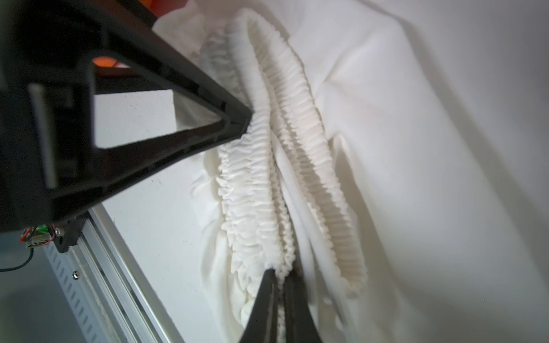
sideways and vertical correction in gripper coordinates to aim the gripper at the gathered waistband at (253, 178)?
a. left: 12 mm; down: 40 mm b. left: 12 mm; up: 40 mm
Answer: b
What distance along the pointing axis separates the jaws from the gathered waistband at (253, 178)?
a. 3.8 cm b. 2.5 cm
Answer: b
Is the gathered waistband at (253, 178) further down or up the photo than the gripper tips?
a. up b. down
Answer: a
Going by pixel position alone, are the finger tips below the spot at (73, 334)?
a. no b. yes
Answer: a
